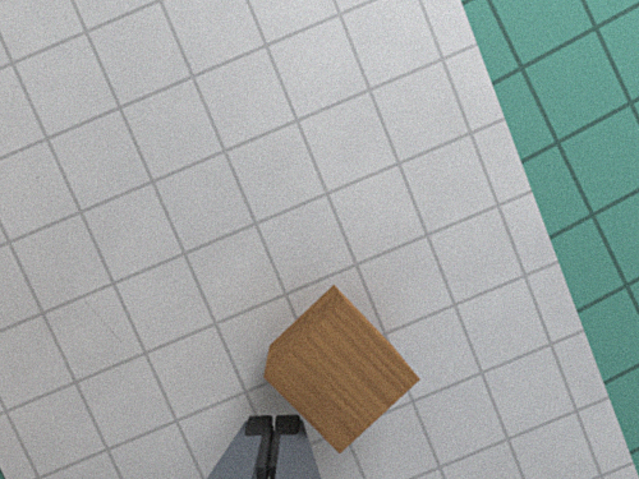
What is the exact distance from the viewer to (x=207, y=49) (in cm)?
14.5

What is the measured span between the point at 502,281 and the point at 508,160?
43 millimetres

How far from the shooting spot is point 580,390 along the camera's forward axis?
0.158 metres

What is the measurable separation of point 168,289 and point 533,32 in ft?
0.507

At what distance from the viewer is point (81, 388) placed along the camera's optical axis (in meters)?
0.146

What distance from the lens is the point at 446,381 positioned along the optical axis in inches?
6.09

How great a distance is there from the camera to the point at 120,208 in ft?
0.476

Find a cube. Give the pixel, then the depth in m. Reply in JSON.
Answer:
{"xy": [338, 369], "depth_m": 0.120}

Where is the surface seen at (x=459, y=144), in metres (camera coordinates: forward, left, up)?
(0.152, -0.048, 0.033)

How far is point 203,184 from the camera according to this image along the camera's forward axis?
14.7cm

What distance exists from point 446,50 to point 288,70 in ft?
0.179

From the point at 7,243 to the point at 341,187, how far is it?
0.385 ft

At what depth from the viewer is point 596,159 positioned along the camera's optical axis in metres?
0.156

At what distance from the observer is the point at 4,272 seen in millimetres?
143

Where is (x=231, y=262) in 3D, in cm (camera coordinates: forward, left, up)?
(14.8, 3.1, -0.8)
